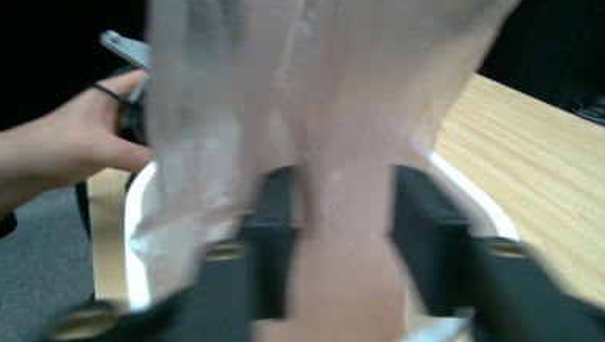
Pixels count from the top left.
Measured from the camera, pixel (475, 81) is 55cm away.
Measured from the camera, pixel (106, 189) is 38cm away.
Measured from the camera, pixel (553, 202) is 33cm away.
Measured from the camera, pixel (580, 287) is 26cm away.
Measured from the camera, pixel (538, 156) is 39cm away.
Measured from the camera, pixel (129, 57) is 22cm away.
